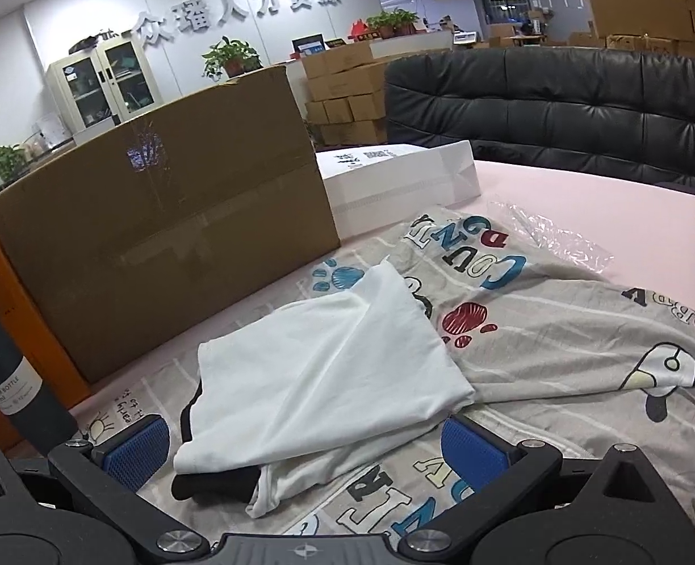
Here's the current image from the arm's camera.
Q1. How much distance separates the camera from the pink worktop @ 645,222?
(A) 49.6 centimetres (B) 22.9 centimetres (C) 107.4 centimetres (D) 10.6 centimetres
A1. (A) 49.6 centimetres

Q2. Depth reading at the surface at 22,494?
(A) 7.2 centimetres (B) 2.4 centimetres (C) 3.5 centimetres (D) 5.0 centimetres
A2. (D) 5.0 centimetres

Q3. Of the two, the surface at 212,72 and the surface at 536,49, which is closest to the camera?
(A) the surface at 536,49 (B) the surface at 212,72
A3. (A) the surface at 536,49

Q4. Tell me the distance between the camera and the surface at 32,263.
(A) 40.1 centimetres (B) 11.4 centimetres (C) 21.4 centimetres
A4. (A) 40.1 centimetres

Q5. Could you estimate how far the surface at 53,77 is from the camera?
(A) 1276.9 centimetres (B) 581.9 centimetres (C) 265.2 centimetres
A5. (C) 265.2 centimetres

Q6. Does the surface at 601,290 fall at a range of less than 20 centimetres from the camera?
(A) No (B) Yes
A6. (A) No

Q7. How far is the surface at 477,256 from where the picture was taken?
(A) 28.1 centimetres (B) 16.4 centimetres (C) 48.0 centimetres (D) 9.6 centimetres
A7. (C) 48.0 centimetres

